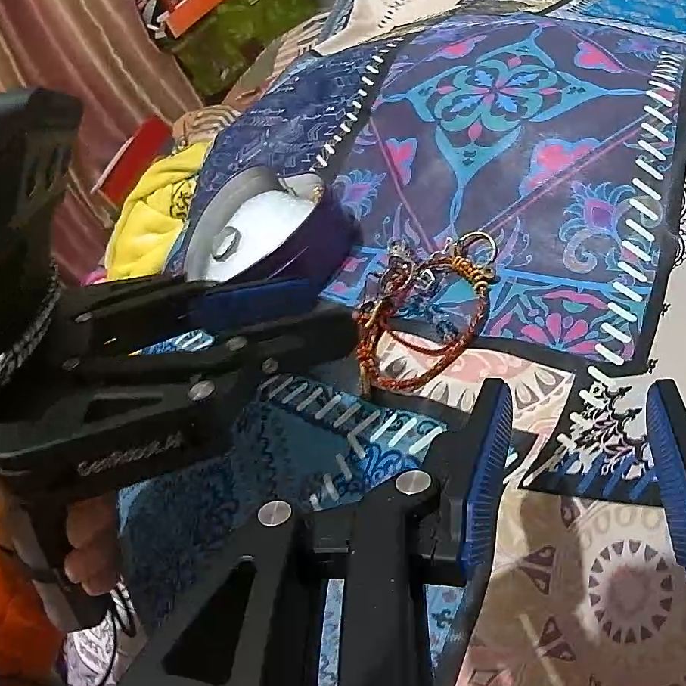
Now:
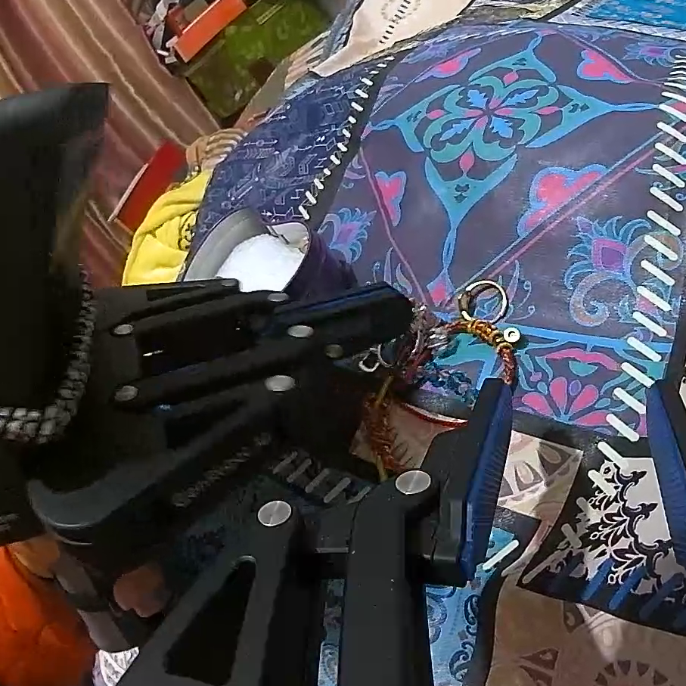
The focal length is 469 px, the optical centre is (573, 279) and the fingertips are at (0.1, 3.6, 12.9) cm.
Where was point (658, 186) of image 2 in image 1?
[643, 158]
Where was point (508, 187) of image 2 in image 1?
[512, 154]
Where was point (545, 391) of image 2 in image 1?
[542, 324]
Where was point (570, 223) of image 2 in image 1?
[566, 186]
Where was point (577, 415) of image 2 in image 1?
[570, 344]
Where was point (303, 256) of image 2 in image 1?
[313, 207]
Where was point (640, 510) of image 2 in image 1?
[627, 414]
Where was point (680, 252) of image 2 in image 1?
[660, 213]
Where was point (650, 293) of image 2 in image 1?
[633, 246]
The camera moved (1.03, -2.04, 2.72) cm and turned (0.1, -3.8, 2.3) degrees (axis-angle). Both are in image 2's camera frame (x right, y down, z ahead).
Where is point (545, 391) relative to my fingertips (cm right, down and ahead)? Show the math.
Match in image 1: (542, 324)
Lens distortion: small
Corrected for the turn = (542, 324) rotated by (-0.1, 3.8, -2.3) degrees = (575, 325)
Disparity in y = 325 - 391 = -66 px
Pixels from centre = 325 - 279 = 46 px
Depth = (focal length × move down - pixels from centre × move ahead) / disparity = (469 × (-2.04) - 46 × 2.72) / (-66) = (-956.76 - 125.12) / (-66) = -1081.88 / (-66) = 16.4 cm
Right of the camera = (x - centre x) × depth / focal length = (545 - 573) × 16.4 / 469 = -1.0 cm
Down from the camera = (y - centre y) × depth / focal length = (391 - 279) × 16.4 / 469 = 3.9 cm
From the fingertips = (right, down, depth) - fingertips = (-1.0, 3.9, 16.4) - (0.1, 3.6, 12.9) = (-1.1, 0.3, 3.5) cm
Between the fingers? no
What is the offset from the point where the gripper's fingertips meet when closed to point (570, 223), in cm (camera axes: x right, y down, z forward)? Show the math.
Match in image 1: (566, 186)
Lens distortion: small
Corrected for the turn = (566, 186) rotated by (-0.1, 3.8, -2.3) degrees = (593, 186)
Disparity in y = 186 - 223 = -37 px
Pixels from centre = 186 - 279 = -93 px
Depth = (focal length × move down - pixels from centre × move ahead) / disparity = (469 × (-2.04) - (-93) × 2.72) / (-37) = (-956.76 - (-252.96)) / (-37) = -703.8 / (-37) = 19.0 cm
Right of the camera = (x - centre x) × depth / focal length = (570 - 573) × 19.0 / 469 = -0.1 cm
Down from the camera = (y - centre y) × depth / focal length = (223 - 279) × 19.0 / 469 = -2.3 cm
From the fingertips = (right, down, depth) - fingertips = (-0.1, -2.3, 19.0) - (0.1, 3.6, 12.9) = (-0.2, -5.9, 6.1) cm
Between the fingers? no
